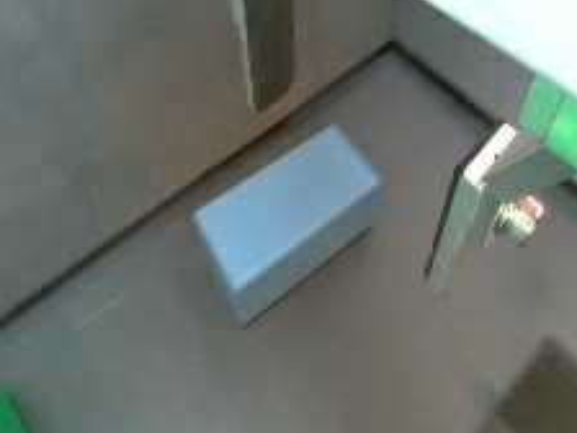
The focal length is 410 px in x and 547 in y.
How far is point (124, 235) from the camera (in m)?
0.258
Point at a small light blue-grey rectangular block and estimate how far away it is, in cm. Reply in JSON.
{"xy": [261, 238], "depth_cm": 22.2}
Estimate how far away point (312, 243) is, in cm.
23.2
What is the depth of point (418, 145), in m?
0.306
